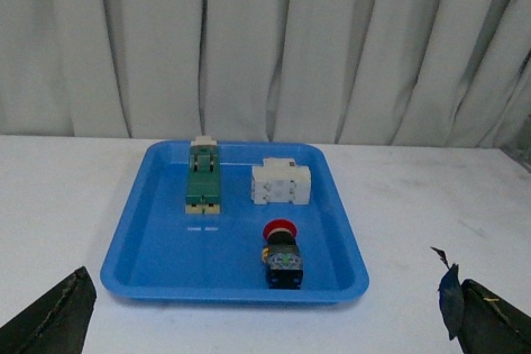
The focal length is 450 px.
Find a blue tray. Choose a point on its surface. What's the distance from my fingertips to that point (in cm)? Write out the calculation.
Where the fingertips would meet: at (265, 275), depth ≈ 10.2 cm
Blue tray: at (167, 253), depth ≈ 51.2 cm
Forward = object depth - fingertip depth = 51.2 - 10.2 = 41.0 cm
Right of the fingertips ≈ -7.6 cm
Down from the fingertips ≈ 6.1 cm
Straight-line distance = √(forward² + right² + down²) = √(41.0² + (-7.6)² + 6.1²) = 42.1 cm
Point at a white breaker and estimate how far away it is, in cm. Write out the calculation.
Pixel: (280, 180)
Edges: (252, 181), (310, 181)
Size in the image = 310 - 252 = 58 px
Actual size ≈ 7.6 cm
Distance = focal length × actual size / size in the image = 450 × 7.6 / 58 = 59.0 cm
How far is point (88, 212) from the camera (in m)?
0.583
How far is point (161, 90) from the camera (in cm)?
69.9
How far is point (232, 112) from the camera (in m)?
0.717
